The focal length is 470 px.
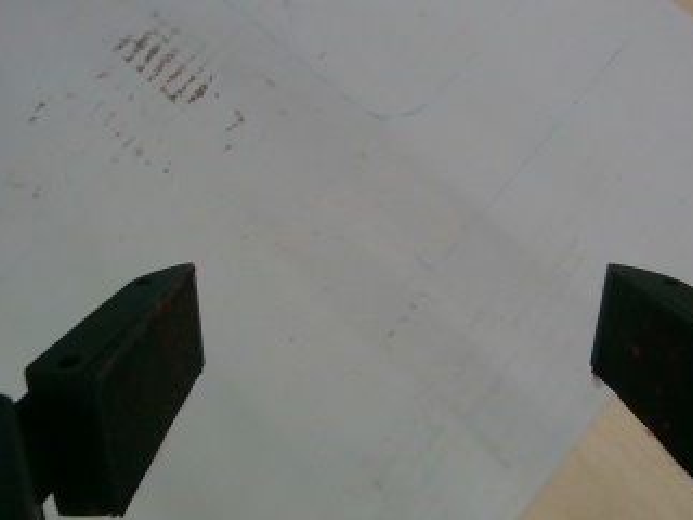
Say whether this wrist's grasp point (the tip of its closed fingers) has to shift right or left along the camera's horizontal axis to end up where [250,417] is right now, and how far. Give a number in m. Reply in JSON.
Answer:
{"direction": "left", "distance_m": 0.062}

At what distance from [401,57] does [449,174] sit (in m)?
0.084

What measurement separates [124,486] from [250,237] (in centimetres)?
21.1

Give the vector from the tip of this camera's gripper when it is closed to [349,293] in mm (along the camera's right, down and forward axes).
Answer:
(-8, 12, 153)

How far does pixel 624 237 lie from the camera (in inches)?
10.57

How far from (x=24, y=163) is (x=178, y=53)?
11.7cm

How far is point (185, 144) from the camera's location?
0.288 m

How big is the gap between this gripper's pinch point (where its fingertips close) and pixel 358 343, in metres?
0.153

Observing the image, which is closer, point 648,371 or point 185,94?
point 648,371

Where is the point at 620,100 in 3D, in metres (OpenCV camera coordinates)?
(0.170, -0.098, 0.287)

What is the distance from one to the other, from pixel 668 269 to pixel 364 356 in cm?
17.9

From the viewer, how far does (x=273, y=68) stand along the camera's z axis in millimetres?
298

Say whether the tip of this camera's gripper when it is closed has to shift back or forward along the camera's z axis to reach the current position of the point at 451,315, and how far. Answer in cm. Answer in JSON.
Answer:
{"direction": "forward", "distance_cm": 14.9}

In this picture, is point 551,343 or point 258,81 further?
point 258,81

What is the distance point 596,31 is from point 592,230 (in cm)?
13.4

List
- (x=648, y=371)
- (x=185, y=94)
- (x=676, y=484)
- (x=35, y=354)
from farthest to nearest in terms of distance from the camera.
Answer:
(x=185, y=94), (x=35, y=354), (x=676, y=484), (x=648, y=371)

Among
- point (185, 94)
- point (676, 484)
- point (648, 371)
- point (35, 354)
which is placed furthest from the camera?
point (185, 94)

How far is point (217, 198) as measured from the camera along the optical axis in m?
0.280

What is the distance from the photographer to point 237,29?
0.305 metres

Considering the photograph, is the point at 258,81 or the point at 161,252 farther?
the point at 258,81

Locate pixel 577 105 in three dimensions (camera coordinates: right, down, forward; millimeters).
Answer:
(142, -96, 287)

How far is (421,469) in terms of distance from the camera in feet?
0.804

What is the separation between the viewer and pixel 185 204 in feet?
0.918

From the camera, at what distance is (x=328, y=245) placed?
27.2 cm

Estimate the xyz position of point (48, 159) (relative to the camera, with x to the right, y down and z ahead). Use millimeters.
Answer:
(-182, -62, 289)

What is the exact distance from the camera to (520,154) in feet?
0.921

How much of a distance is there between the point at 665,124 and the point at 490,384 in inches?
7.59
